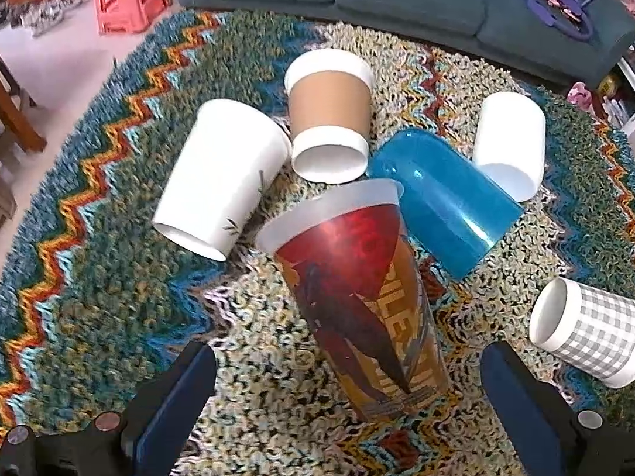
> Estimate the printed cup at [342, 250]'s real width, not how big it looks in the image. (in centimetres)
6.1
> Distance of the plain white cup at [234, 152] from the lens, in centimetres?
19.9
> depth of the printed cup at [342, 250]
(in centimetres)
16.5
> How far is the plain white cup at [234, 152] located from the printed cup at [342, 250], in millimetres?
92
